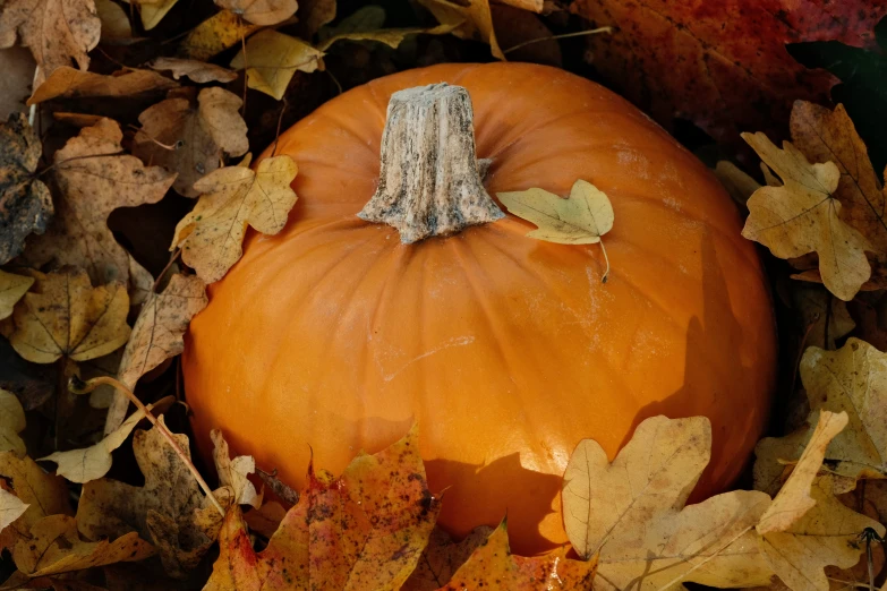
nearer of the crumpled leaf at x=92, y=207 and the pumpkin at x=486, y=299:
the pumpkin
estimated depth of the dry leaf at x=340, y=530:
58 centimetres
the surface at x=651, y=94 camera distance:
80 centimetres
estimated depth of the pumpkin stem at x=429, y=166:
65 centimetres
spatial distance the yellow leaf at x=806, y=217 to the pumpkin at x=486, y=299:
17 centimetres
